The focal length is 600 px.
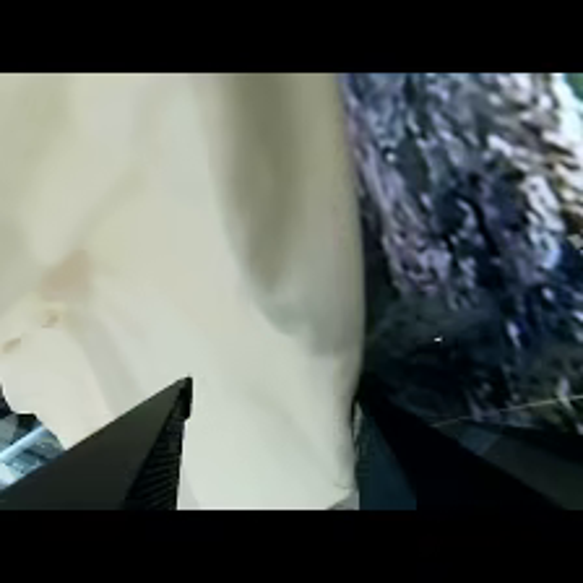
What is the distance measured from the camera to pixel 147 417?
0.137 meters

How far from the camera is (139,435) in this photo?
0.417 ft

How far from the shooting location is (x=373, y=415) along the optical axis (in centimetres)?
14.1

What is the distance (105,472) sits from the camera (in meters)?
0.110

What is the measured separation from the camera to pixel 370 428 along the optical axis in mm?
141

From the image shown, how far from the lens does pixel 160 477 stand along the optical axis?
0.137 m

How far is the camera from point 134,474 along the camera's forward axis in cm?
11.6
